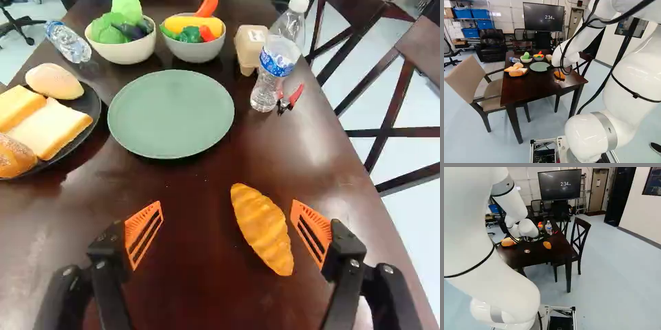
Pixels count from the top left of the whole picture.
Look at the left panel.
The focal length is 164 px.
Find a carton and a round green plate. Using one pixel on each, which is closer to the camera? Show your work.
Carton: pixel (250, 48), depth ≈ 39.0 cm
Round green plate: pixel (171, 113), depth ≈ 35.4 cm
Compare the depths: 35.4 < 39.0
Answer: round green plate
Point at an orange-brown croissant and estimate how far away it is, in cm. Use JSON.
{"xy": [263, 230], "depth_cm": 21.7}
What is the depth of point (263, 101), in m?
0.359
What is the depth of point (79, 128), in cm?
31.1
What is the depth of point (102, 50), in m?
0.370
